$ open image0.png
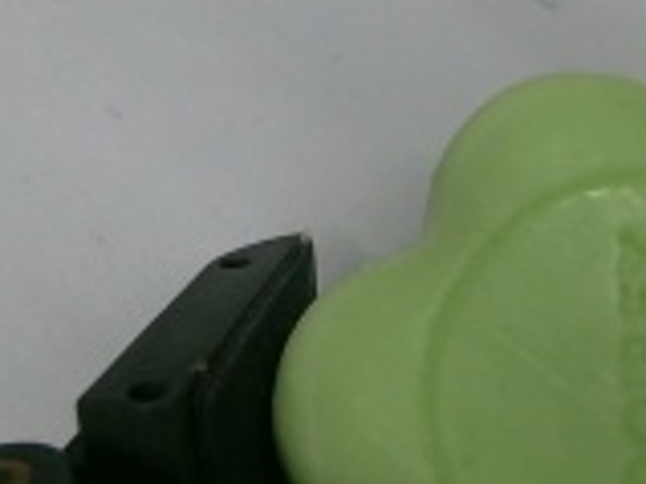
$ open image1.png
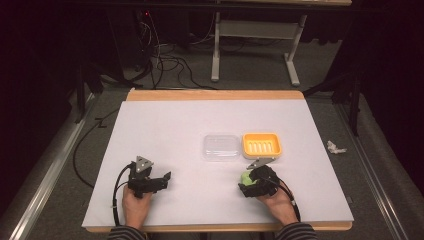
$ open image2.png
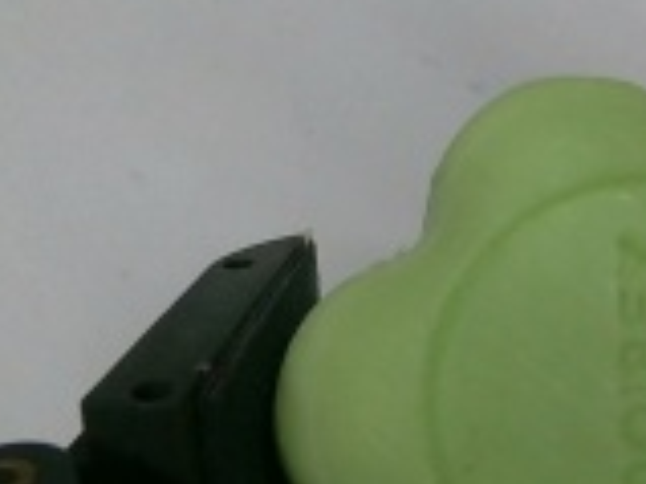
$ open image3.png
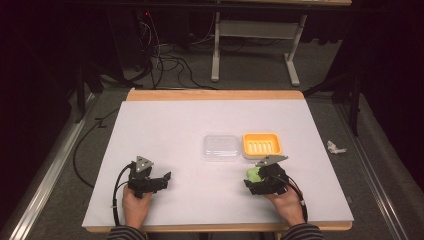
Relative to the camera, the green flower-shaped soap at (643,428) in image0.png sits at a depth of fifty-nine millimetres.
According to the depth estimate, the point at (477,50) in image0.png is one hundred eighteen millimetres from the camera.
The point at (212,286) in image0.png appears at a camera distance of eighty-five millimetres.
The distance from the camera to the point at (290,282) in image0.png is eighty-seven millimetres.
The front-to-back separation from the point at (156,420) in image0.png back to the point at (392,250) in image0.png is forty-five millimetres.
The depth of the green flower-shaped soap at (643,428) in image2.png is sixty-two millimetres.
